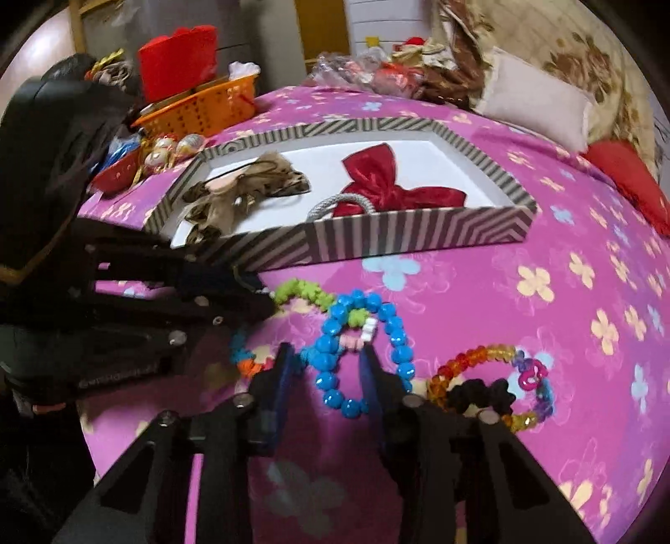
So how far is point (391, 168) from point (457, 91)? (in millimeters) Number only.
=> 767
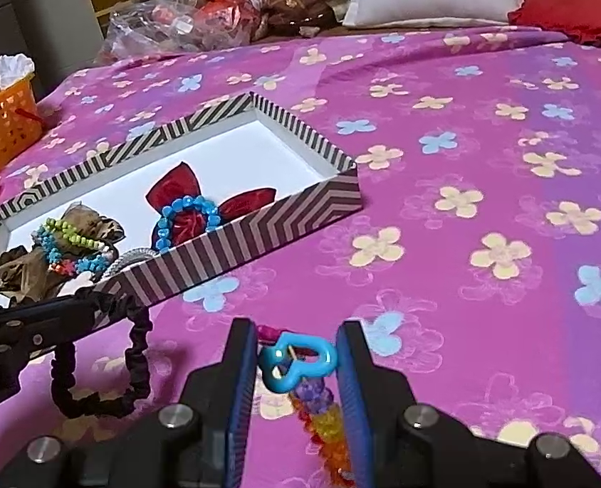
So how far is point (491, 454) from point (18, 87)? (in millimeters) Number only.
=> 805
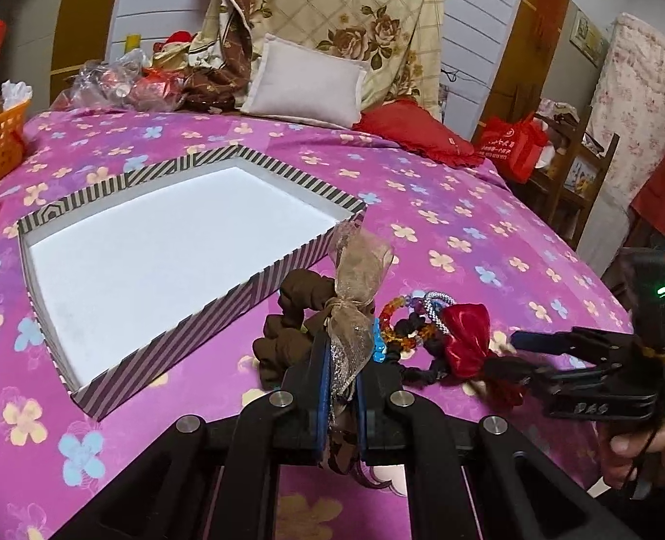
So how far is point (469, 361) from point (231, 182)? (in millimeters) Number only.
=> 357
